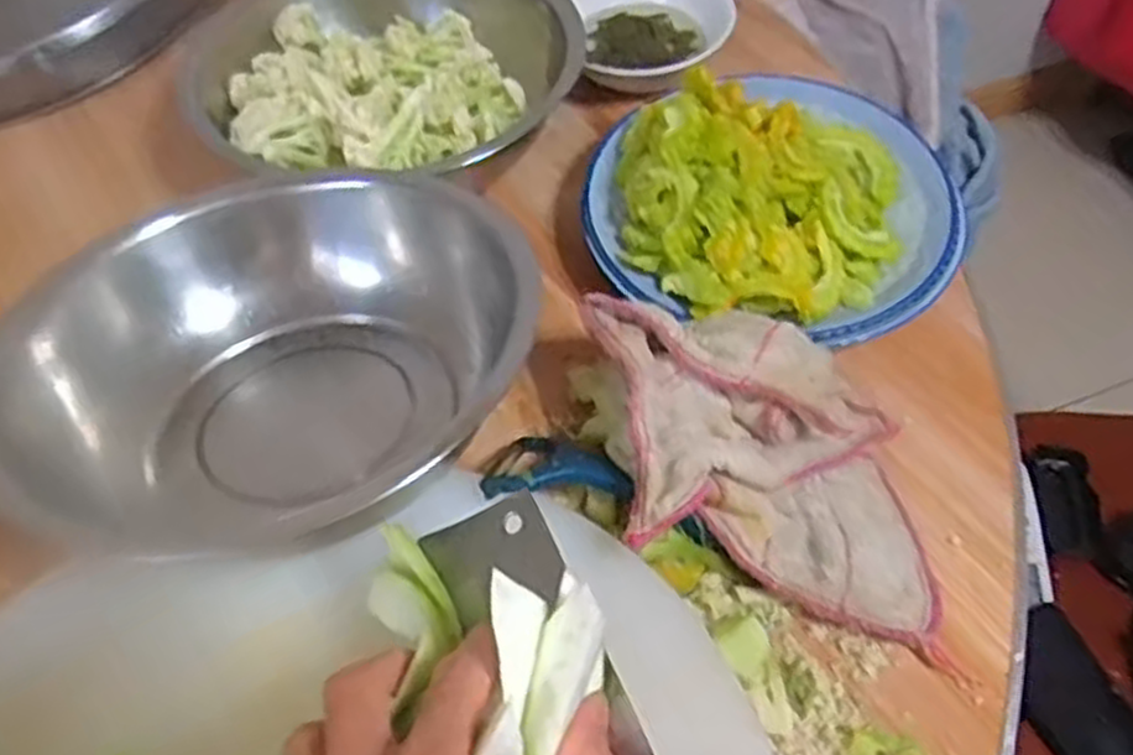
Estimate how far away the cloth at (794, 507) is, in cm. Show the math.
Opposite edges: (583, 296), (961, 676)
True span ≈ 27.9 cm
Span in the image = √((961 − 583)² + (676 − 296)²) = 536 px
Focal length ≈ 930 px
Distance = focal length × true span ÷ span in the image = 930 × 27.9 ÷ 536 = 48.4 cm
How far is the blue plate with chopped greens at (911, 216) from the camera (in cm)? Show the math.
Opposite edges: (586, 167), (968, 242)
True span ≈ 25.1 cm
Span in the image = √((968 − 586)² + (242 − 167)²) = 389 px
Distance = focal length × true span ÷ span in the image = 930 × 25.1 ÷ 389 = 60.0 cm
